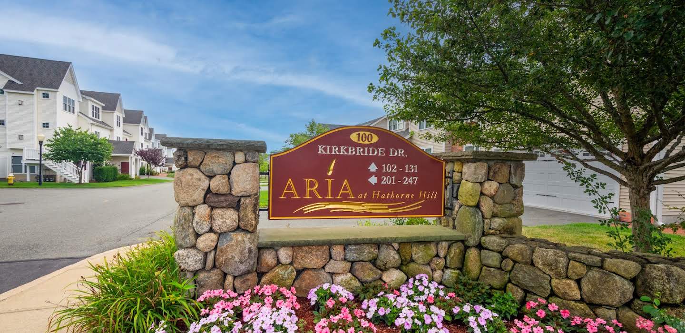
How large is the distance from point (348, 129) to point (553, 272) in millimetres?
2434

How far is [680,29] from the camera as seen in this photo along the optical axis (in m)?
2.35

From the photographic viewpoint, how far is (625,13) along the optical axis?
2139mm

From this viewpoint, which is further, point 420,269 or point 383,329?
point 420,269

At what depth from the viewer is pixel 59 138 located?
2039 centimetres

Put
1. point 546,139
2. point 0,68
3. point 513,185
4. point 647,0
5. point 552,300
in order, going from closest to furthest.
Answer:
point 647,0
point 552,300
point 513,185
point 546,139
point 0,68

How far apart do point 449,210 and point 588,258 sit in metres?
1.33

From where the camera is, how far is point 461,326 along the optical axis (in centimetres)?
269

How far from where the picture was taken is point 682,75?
2.42 meters

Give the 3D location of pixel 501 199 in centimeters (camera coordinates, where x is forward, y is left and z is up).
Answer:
(331, -180, -37)

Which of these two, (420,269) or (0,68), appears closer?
(420,269)

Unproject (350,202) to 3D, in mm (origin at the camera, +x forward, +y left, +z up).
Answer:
(3234, -87, -397)

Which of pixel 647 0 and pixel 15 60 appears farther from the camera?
pixel 15 60

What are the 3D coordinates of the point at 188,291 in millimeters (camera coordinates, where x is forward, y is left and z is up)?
(2707, 1428, -1160)

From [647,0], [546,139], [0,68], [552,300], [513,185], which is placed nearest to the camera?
[647,0]

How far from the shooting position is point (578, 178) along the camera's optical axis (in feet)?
12.1

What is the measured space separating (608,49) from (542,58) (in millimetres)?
870

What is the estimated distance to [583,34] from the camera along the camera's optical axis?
123 inches

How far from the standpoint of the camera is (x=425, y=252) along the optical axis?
3242mm

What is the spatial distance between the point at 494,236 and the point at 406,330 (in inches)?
58.1

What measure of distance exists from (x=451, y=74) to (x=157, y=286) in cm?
367

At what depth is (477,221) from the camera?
3.26 m

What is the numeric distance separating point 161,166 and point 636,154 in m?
46.5
